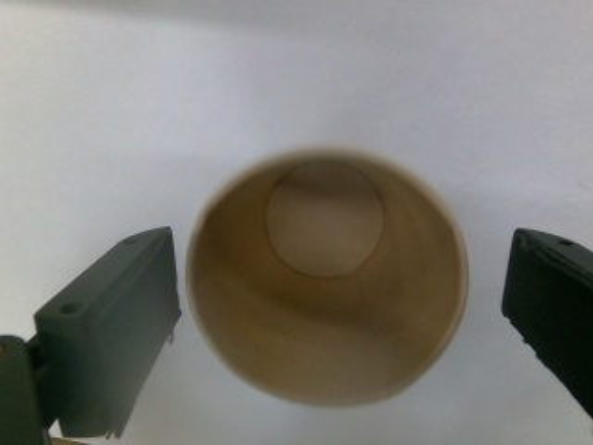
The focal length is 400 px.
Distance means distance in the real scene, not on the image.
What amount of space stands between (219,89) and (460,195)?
117 millimetres

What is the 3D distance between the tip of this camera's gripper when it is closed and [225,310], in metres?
0.038

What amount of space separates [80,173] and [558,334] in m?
0.194

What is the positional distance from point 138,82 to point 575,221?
20.6 centimetres

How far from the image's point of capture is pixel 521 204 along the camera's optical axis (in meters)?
0.180

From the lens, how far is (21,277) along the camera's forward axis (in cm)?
20.1

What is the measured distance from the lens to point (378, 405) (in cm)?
20.4

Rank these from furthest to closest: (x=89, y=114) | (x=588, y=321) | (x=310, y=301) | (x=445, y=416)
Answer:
1. (x=445, y=416)
2. (x=89, y=114)
3. (x=310, y=301)
4. (x=588, y=321)

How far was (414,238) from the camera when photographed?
15.0 centimetres

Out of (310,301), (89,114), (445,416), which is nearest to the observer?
(310,301)

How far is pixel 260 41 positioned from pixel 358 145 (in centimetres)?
6.1

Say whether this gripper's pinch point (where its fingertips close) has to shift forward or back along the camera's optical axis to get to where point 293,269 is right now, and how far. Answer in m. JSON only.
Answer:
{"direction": "forward", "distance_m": 0.072}

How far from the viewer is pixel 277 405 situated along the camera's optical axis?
208 millimetres

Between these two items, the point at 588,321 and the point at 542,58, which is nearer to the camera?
the point at 588,321

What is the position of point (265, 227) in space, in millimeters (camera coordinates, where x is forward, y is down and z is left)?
(181, 2, 13)

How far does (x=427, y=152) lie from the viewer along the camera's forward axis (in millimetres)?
178

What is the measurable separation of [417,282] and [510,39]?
4.43 inches

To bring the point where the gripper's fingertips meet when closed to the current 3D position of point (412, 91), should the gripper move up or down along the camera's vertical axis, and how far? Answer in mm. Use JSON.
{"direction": "up", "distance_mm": 63}

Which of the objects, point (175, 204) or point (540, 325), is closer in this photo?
point (540, 325)

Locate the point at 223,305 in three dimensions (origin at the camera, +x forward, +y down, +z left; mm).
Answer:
(115, 23, 21)

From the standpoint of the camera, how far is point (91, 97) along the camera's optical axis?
0.181 meters

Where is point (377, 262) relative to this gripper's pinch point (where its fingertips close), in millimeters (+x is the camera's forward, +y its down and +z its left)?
(61, 11, -24)

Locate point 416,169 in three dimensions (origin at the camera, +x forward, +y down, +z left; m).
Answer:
(0.180, -0.024, -0.054)

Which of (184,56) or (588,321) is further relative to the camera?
(184,56)

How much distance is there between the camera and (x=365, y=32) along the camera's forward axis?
0.555 ft

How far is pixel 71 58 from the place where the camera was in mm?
178

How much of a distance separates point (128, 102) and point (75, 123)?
0.089 ft
